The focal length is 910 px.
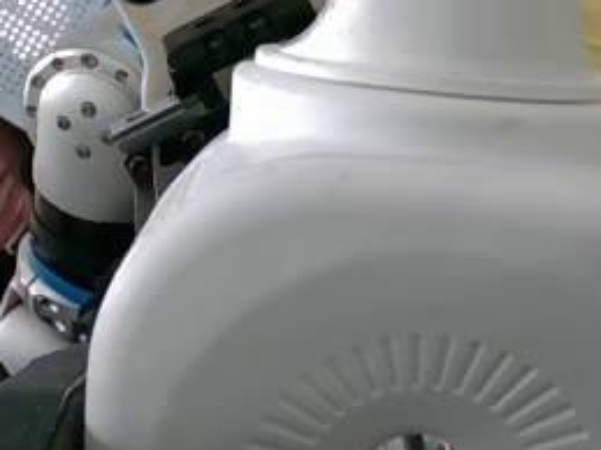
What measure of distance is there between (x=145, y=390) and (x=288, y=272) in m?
0.01

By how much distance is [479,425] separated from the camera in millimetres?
72

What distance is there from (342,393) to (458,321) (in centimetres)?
1.1

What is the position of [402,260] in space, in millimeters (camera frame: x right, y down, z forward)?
(8, 3, 69)

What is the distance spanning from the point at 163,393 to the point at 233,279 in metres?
0.01

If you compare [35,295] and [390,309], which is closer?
[390,309]

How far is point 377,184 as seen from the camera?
70 mm

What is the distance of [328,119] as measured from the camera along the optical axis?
2.99 inches

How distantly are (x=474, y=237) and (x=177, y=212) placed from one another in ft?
0.08

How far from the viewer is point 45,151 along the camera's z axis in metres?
0.34

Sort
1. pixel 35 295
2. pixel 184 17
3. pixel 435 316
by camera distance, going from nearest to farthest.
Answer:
pixel 435 316
pixel 184 17
pixel 35 295

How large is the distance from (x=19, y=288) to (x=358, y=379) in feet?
1.14

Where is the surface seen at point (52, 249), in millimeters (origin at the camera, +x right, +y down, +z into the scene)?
(-99, 10, 366)

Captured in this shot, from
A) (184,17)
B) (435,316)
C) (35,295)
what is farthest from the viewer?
(35,295)

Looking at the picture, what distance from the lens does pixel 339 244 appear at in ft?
0.23

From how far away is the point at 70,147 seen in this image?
0.34m

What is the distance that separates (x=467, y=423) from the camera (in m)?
0.07

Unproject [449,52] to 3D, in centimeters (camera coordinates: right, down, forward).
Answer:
(1.2, -1.4, 7.4)

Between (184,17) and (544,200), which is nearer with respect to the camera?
(544,200)

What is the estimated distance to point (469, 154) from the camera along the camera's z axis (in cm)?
7.3

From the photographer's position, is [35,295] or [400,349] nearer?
[400,349]

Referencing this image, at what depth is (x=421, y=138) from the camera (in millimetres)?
73
